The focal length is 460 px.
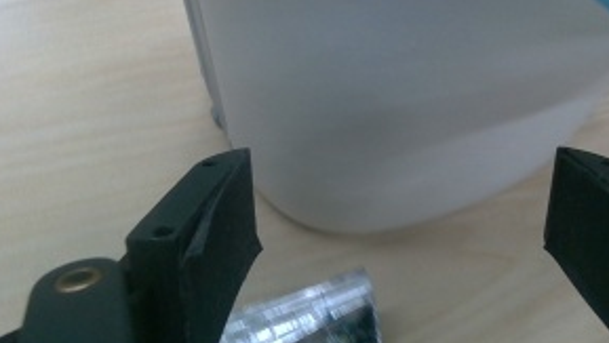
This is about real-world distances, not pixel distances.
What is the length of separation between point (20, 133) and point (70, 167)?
3.5cm

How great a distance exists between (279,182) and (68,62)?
15.7 centimetres

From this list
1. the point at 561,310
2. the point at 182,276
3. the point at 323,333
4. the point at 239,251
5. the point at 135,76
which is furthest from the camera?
the point at 135,76

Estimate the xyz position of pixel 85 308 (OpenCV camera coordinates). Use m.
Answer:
(-0.027, 0.017, 0.062)

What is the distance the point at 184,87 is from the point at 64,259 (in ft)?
0.345

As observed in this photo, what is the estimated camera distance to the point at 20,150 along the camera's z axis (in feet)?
0.745

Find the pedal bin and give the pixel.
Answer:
(384, 55)

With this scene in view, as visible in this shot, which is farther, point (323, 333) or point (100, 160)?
point (100, 160)

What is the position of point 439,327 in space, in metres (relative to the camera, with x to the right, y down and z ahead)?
(0.053, 0.061, 0.176)

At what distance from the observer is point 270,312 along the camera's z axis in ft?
0.507

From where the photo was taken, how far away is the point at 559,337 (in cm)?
17.2

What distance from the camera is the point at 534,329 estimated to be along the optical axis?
175 mm

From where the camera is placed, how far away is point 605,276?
0.078 meters

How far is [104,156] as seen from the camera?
0.225m

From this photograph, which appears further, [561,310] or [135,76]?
[135,76]

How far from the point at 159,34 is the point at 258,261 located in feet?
0.536

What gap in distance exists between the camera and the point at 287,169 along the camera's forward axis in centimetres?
17.6

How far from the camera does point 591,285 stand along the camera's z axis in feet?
0.271
